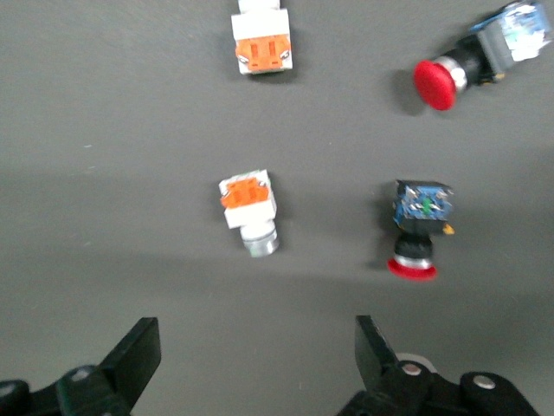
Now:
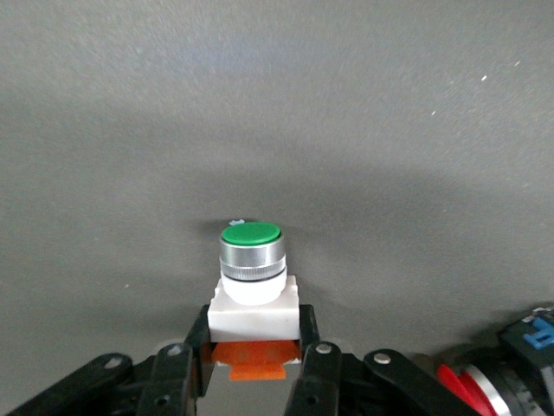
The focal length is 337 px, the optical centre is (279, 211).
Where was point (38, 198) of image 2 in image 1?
out of view
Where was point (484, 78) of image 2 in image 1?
out of view
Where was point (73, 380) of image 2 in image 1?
on the gripper
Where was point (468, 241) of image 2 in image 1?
out of view
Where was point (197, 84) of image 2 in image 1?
out of view
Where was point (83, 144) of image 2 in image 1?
out of view
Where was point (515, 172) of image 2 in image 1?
out of view
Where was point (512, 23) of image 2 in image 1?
out of view
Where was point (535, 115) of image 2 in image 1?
out of view
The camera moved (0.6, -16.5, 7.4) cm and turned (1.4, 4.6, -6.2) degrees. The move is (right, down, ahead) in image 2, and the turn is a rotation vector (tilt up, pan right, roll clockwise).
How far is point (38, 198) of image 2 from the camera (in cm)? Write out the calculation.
Match in image 1: out of view, so can't triangulate
Estimated depth ≈ 15.3 cm
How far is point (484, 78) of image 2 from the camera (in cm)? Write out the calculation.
Match in image 1: out of view, so can't triangulate
Estimated depth ≈ 14.3 cm
